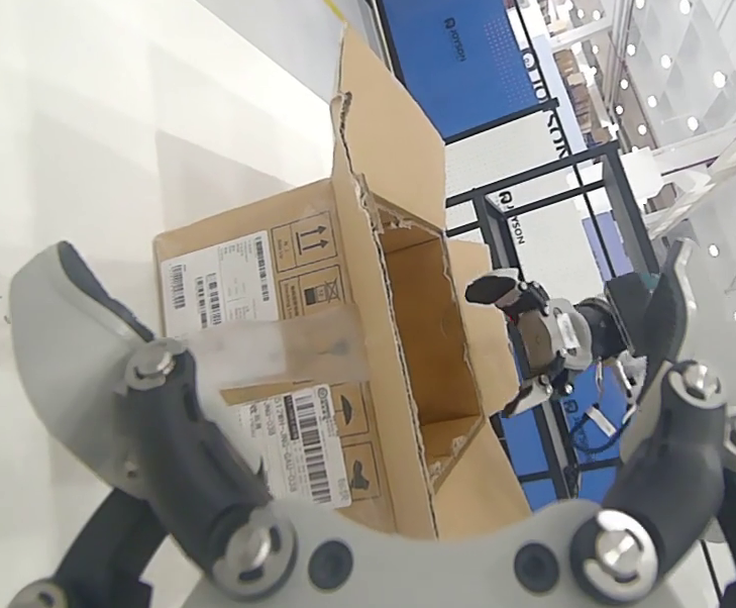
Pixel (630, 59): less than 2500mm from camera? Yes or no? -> No
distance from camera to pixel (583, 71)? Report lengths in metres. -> 5.253m
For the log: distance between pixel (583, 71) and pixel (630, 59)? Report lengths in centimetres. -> 64.6cm
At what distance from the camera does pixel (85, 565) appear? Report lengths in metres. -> 0.084m
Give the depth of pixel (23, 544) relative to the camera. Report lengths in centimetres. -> 27.2cm
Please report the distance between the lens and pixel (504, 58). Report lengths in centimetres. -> 320.0cm
